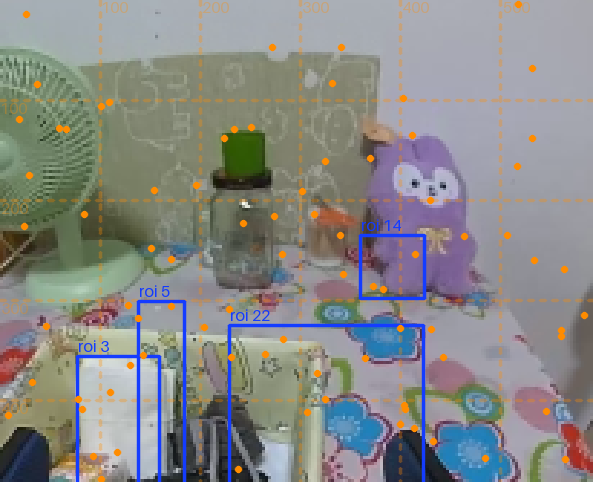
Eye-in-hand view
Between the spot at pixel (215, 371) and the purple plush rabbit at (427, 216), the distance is 35.2 centimeters.
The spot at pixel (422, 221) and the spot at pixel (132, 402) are 40.5 centimeters apart.
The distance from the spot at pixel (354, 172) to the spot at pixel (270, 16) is 25.0 centimeters.
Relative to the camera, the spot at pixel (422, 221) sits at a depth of 54.9 centimeters.
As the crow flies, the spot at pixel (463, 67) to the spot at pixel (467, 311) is 34.3 centimeters.
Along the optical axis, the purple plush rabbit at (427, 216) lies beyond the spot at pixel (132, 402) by 27.9 centimeters.
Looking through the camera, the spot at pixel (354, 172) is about 65.6 centimeters away.
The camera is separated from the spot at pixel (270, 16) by 56.7 centimeters.
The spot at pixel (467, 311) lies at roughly 52.7 centimeters from the camera.
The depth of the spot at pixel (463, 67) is 59.7 centimeters.
